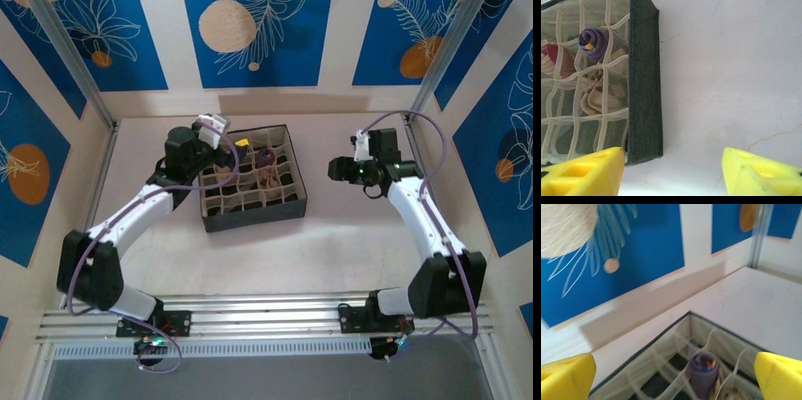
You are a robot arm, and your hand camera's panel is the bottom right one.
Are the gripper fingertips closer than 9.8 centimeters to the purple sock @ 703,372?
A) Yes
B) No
B
